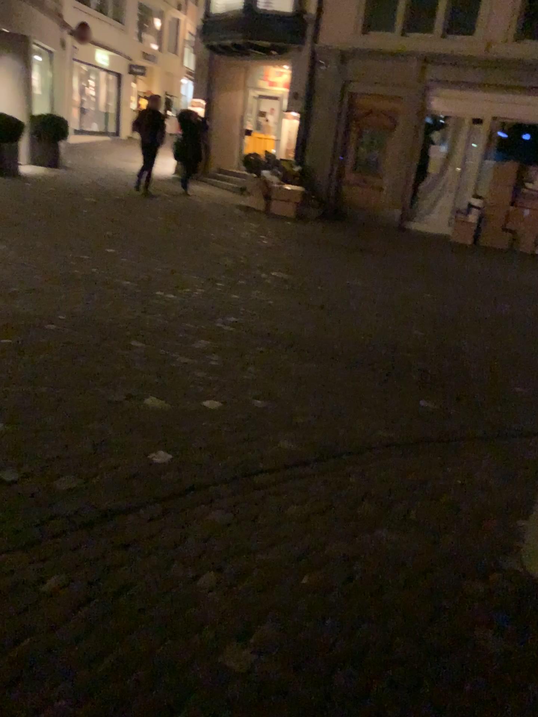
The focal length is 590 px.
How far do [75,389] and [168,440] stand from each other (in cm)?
69

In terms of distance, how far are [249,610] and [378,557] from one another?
565 mm

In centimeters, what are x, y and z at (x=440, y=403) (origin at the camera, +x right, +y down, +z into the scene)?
(108, 33, 371)

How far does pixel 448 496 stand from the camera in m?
2.64

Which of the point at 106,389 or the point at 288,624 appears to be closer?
the point at 288,624

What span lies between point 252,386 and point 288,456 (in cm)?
79

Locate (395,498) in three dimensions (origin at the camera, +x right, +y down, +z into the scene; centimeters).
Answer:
(56, 65, 258)

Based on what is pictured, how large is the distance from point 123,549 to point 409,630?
0.98 m

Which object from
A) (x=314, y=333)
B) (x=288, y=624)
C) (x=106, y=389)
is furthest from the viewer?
(x=314, y=333)

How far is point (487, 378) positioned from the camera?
427 centimetres

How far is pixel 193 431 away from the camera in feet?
9.54

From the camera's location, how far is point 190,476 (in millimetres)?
2539

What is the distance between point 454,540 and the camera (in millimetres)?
2307

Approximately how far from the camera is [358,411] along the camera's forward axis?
3422 mm

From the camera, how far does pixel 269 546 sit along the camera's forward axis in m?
2.16

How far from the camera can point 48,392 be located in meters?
3.07

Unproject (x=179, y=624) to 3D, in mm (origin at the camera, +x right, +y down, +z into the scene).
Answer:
(-263, 812, 1752)

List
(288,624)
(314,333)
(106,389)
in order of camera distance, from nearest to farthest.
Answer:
(288,624), (106,389), (314,333)

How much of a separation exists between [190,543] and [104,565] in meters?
0.31

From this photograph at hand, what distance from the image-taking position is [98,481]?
241cm

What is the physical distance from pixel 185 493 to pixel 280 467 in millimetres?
494
